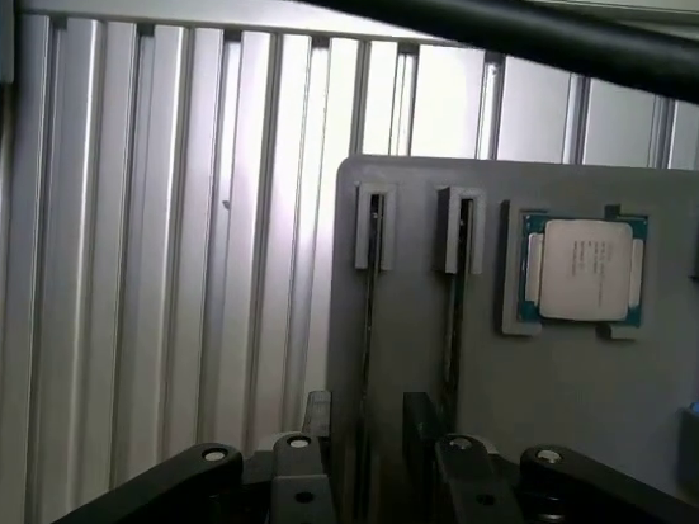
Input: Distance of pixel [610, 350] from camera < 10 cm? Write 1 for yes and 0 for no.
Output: 0
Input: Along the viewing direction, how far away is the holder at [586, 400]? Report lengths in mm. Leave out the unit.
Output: 228
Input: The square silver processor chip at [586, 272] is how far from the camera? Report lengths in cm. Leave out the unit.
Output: 21.2
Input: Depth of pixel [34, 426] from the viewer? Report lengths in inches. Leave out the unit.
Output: 9.1
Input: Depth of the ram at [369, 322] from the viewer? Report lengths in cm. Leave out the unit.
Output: 22.2
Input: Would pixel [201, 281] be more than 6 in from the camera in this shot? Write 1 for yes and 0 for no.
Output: 1
